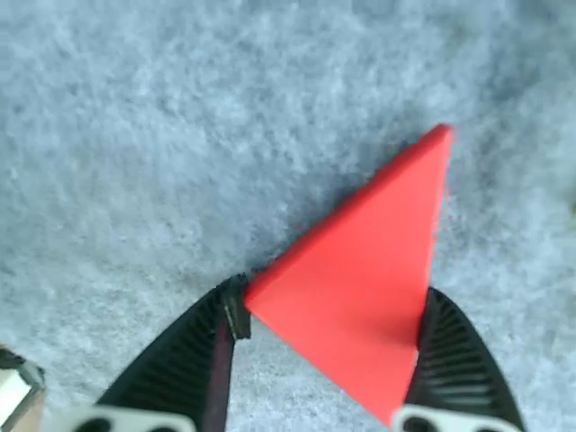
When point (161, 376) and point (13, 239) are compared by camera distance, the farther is point (13, 239).
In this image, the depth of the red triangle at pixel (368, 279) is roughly 0.101m.
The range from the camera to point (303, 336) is 0.110m.
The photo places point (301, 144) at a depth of 0.099m.
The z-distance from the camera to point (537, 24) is 0.085m.
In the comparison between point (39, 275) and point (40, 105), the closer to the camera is point (40, 105).
